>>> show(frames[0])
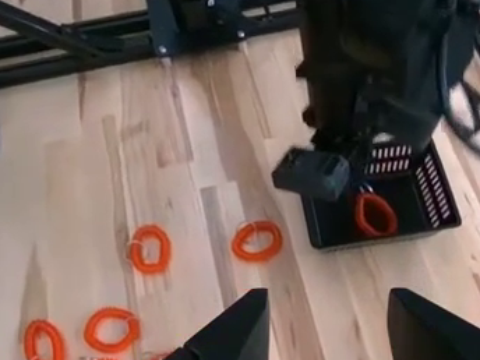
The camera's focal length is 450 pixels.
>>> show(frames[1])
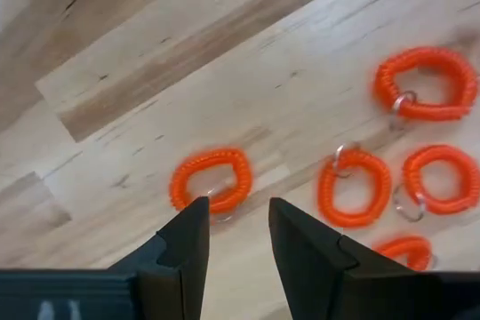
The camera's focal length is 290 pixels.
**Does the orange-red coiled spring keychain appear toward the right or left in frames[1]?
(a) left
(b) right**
(b)

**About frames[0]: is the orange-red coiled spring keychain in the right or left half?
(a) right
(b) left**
(b)

